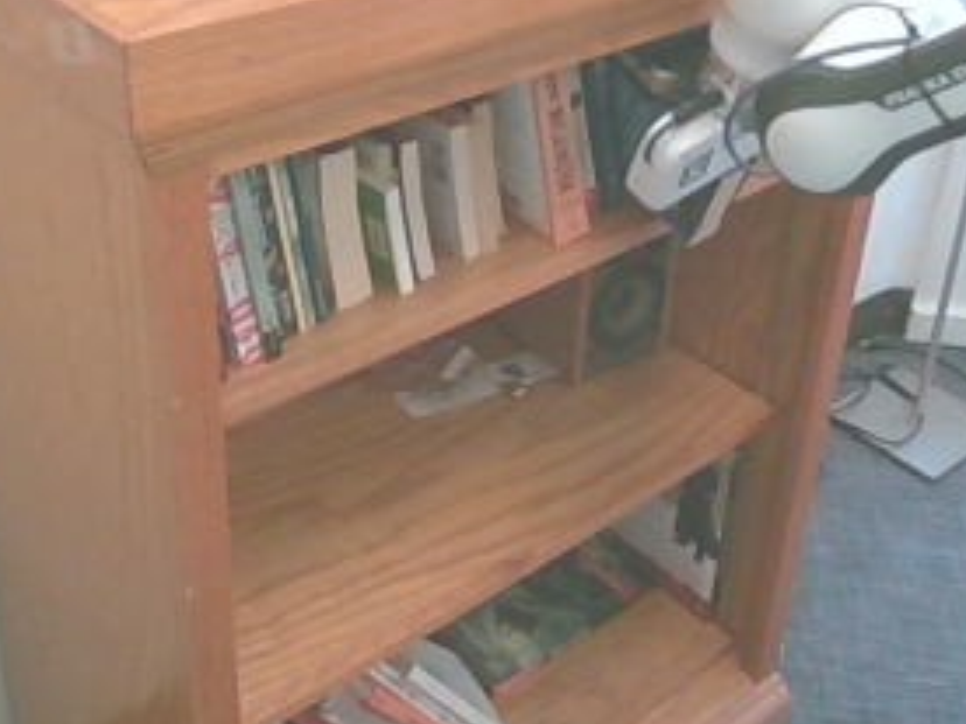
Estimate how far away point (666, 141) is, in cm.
103.4
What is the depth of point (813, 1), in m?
0.944
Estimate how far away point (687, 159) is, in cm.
104.4
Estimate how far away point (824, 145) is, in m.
0.882
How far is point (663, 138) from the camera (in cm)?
102.8
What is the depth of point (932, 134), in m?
0.842
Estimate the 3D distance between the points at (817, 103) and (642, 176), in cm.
21.2
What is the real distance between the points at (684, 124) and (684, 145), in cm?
1.6
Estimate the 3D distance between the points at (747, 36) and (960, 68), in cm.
20.3
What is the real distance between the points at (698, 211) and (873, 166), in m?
0.290
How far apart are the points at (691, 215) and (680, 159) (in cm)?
14.6
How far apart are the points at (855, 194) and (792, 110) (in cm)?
7.1
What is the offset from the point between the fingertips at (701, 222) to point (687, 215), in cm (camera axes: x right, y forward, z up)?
-1.6, -2.4, 0.6
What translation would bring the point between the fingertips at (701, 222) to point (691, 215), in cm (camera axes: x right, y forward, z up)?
-1.4, -3.0, 0.6
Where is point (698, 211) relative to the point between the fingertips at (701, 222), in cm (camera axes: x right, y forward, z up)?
-1.1, -4.5, 1.0
